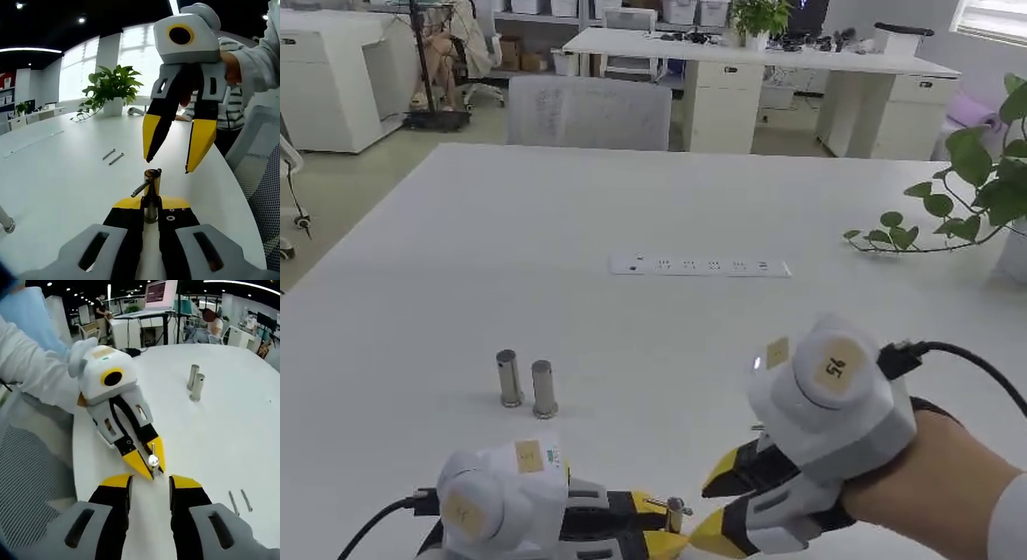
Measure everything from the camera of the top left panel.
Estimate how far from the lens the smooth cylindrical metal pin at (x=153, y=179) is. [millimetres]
94 mm or so.
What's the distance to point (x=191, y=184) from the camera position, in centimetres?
About 17.0 cm from the camera.
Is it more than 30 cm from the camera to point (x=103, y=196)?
no
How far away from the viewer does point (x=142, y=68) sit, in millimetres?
Maybe 2276 mm.
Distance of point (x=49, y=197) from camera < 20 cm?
yes
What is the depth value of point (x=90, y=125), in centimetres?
Around 55.8 cm.
